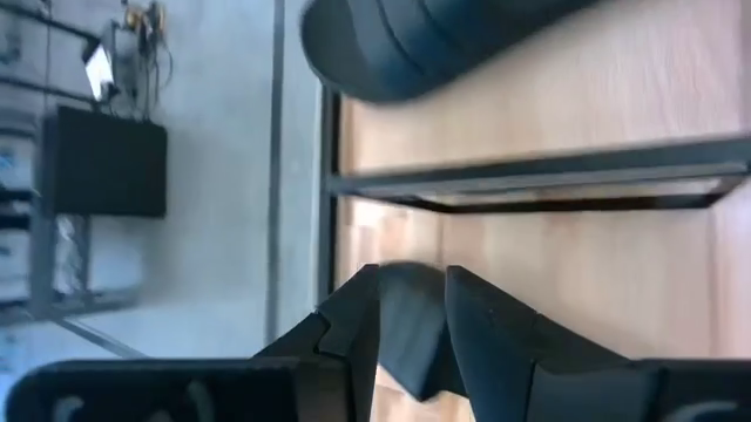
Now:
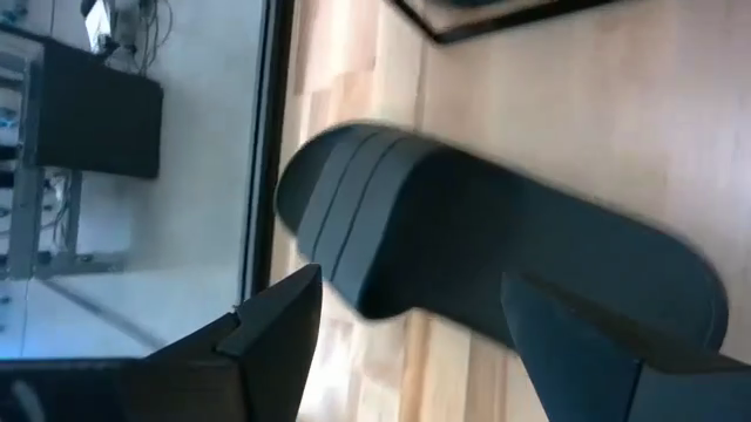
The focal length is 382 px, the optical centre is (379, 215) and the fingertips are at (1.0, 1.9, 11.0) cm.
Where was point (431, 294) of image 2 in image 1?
[455, 381]
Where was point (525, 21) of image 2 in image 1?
[505, 211]
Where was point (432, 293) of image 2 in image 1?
[455, 380]
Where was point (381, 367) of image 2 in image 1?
[426, 419]
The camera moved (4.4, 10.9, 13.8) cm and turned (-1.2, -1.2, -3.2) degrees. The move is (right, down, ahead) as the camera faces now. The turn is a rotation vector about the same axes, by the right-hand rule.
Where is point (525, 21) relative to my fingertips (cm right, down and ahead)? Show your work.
Same point in image 1: (505, 211)
Lens distortion: small
Without the rotation = (505, 211) rotated by (1.2, 1.2, 3.2) degrees = (514, 210)
Shift in y = 210 − 21 = 189 px
Pixels from centre = 210 − 215 = -5 px
Depth = (focal length × move down − pixels from centre × move ahead) / shift = (382 × 10.9 − (-5) × 13.8) / 189 = (4163.8 − (-69)) / 189 = 4232.8 / 189 = 22.4 cm
Right of the camera ≈ 8.7 cm
Down from the camera ≈ -11.5 cm
From the fingertips = (right, down, depth) − fingertips = (8.7, -11.5, 22.4) − (1.0, 1.9, 11.0) = (7.7, -13.4, 11.4) cm
Would the fingertips close on that exact spot? no
